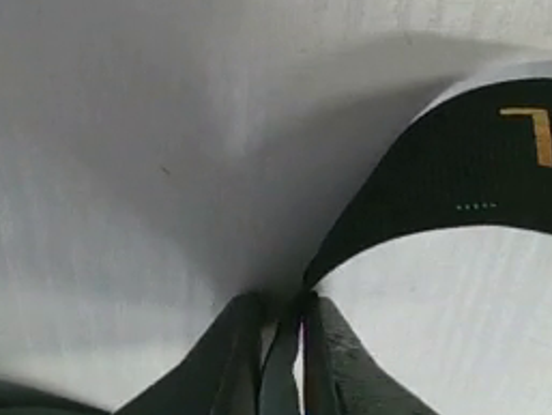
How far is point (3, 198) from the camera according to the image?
12.7cm

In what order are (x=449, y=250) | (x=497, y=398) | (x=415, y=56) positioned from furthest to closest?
(x=497, y=398) > (x=449, y=250) > (x=415, y=56)

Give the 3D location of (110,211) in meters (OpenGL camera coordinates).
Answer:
(-0.026, -0.001, -0.132)

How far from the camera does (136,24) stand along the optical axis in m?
0.110

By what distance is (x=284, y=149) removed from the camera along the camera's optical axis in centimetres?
12.8

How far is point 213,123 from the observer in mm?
122

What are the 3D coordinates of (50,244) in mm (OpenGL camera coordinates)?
(-37, -6, -135)

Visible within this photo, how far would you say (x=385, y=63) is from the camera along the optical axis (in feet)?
0.389

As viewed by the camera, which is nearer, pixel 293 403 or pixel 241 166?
pixel 241 166

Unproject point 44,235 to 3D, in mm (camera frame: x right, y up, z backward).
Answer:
(-37, -5, -134)

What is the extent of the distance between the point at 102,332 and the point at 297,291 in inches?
1.43

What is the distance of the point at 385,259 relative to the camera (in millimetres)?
146

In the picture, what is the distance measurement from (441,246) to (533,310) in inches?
1.21

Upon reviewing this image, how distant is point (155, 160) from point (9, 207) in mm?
24

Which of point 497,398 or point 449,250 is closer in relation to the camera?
point 449,250

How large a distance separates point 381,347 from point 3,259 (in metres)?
0.073

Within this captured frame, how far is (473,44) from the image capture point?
118 millimetres

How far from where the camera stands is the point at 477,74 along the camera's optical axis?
122 millimetres

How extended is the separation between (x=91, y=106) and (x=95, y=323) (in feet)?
0.159

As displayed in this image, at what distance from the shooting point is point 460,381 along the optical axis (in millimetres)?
177

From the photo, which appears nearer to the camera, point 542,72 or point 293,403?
point 542,72

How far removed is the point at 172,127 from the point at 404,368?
0.078m

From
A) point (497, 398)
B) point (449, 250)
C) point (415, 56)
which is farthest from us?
point (497, 398)
